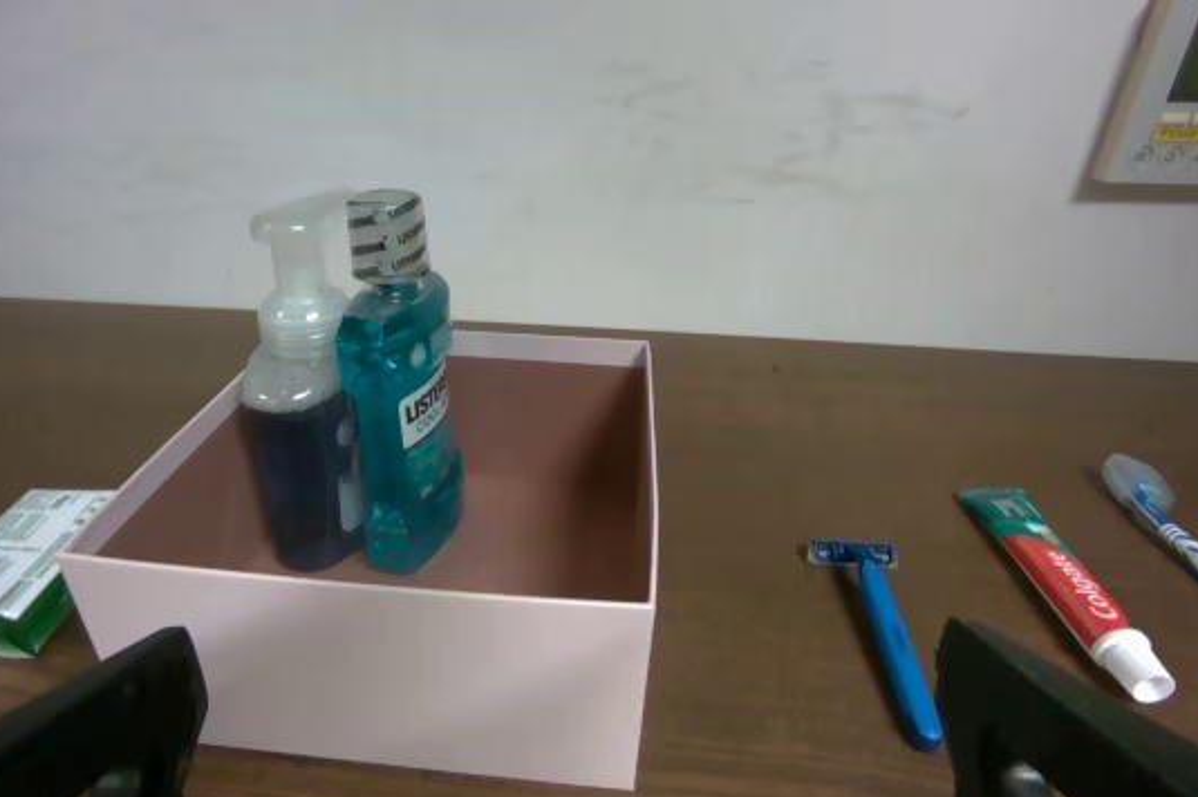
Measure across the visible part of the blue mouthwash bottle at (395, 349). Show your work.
Real span ≈ 17.9 cm
Edge pixels: (383, 190), (413, 572)
Span in pixels = √((413 − 383)² + (572 − 190)²) = 383 px
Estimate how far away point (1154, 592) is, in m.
0.35
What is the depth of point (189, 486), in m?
0.30
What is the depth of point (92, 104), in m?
0.58
